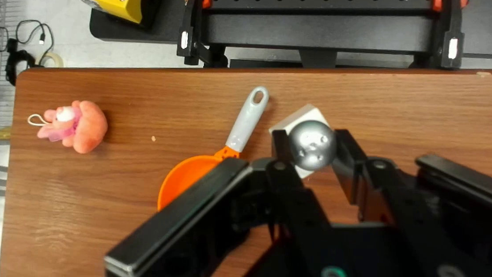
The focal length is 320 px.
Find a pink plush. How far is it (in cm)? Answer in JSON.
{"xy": [77, 127], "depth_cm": 33.7}
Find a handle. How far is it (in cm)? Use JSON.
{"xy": [251, 110], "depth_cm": 29.7}
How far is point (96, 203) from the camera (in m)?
0.357
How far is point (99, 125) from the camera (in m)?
0.338
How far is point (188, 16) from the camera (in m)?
0.355
